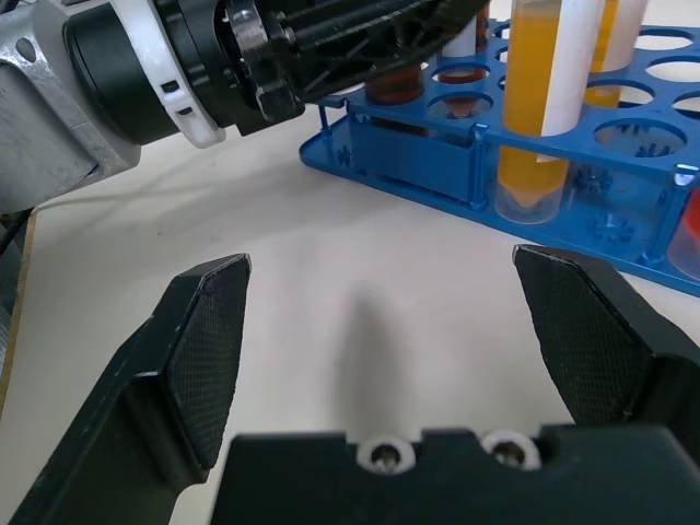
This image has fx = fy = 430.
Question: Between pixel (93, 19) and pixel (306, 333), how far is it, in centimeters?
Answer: Estimated: 12.7 centimeters.

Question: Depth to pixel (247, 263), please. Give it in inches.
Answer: About 4.1 inches from the camera.

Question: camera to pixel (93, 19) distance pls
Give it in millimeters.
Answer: The camera is 136 millimeters from pixel (93, 19).

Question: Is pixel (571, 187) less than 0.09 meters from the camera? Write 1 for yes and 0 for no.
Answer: 0

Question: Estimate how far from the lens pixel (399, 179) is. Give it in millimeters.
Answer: I'd say 225 millimeters.

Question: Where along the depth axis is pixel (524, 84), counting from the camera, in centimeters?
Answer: 15.3 centimeters, roughly.

